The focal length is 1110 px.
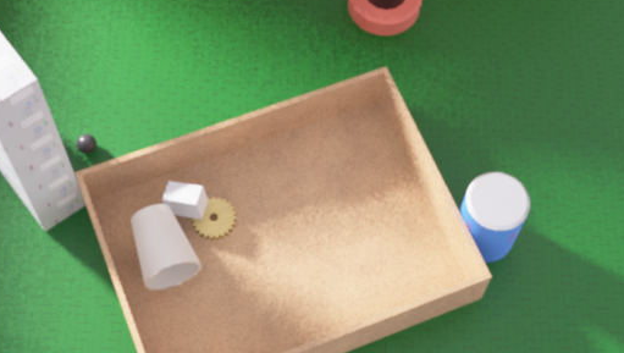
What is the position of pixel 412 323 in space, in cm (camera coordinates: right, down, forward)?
(11.8, 17.3, 130.1)

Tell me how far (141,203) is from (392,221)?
0.31 m

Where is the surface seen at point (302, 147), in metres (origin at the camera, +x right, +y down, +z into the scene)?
(-0.012, -0.037, 1.407)

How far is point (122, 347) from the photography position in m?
1.29

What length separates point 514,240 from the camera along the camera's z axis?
4.337 ft

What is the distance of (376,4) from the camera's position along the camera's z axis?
1.46 metres

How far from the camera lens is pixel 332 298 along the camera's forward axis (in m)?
1.32

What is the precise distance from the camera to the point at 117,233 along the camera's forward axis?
1.35 metres

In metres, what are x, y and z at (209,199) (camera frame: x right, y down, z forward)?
(-0.126, 0.028, 1.362)

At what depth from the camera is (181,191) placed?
133.0 centimetres

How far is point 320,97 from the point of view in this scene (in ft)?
4.48

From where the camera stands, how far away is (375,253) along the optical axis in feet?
4.42

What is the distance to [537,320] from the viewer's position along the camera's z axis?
1.32 m
